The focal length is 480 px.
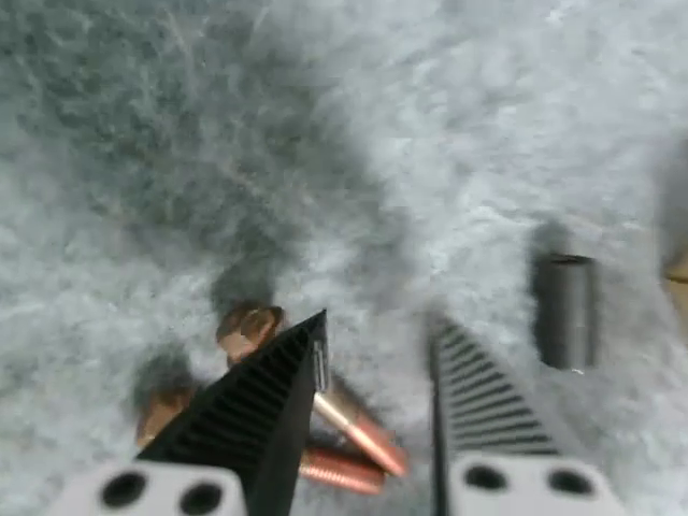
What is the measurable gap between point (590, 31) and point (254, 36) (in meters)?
0.106

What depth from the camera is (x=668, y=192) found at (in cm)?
17.1

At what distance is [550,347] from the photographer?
15.2 cm

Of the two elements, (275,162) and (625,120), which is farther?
(625,120)

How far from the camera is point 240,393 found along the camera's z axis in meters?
0.099

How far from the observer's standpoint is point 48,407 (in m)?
0.120

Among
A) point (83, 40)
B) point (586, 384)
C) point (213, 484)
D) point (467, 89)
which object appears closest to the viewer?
point (213, 484)

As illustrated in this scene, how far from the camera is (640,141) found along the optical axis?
16.5 cm

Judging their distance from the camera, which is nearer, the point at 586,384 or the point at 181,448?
the point at 181,448

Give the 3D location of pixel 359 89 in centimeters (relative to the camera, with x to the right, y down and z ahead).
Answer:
(0.5, -4.6, 13.3)

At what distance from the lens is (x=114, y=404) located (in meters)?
0.124

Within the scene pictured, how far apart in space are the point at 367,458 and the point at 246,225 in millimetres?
79

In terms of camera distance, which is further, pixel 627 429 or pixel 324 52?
pixel 627 429

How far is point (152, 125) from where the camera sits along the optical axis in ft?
0.388

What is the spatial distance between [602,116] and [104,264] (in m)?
0.155

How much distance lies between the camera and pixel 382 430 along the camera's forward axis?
14.8cm

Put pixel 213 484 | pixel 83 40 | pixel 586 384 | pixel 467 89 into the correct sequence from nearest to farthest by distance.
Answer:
pixel 213 484
pixel 83 40
pixel 467 89
pixel 586 384

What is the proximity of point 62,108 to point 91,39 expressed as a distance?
1.7cm

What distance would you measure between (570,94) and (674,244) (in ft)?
0.231

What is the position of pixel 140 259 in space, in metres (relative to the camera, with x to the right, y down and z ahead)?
(-0.050, 0.001, 0.122)

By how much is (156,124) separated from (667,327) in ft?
0.606

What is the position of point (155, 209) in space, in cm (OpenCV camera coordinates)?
(-4.7, -1.2, 12.1)

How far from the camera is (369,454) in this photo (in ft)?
0.466
